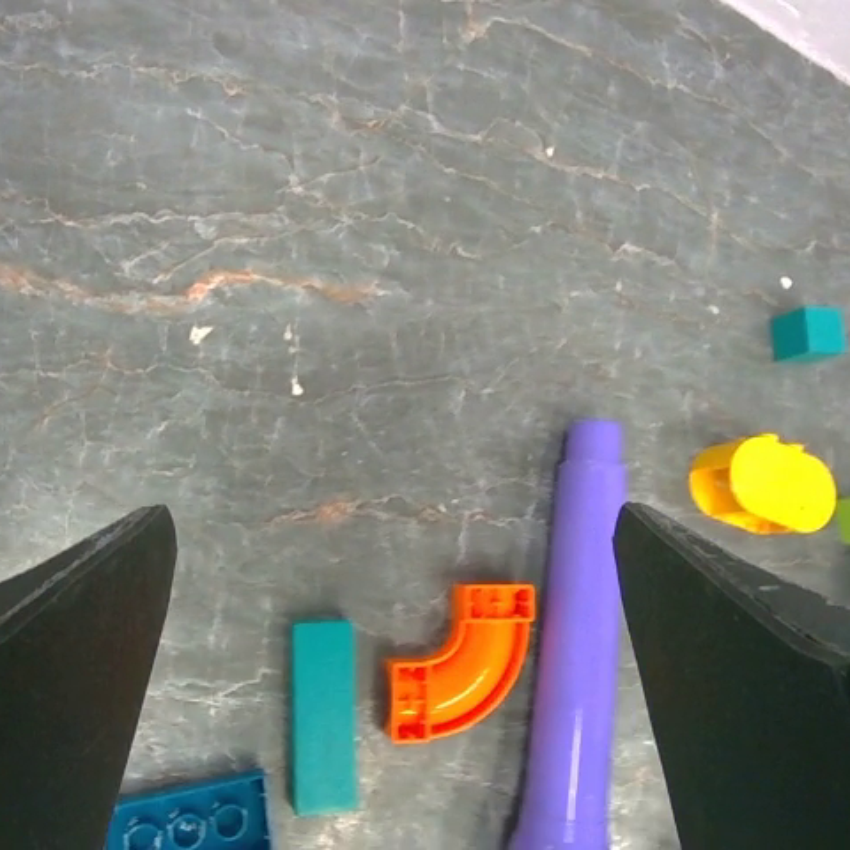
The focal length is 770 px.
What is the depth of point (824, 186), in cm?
45.3
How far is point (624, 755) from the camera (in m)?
0.358
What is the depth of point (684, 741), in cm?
11.5
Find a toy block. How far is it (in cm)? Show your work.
Location: (323, 709)
Edges: (288, 718), (356, 717)
Size in the image = √((356 - 288)² + (718 - 717)²) = 68 px
Actual size ≈ 2.7 cm
Depth = focal length · actual size / size in the image = 770 · 2.7 / 68 = 30.6 cm
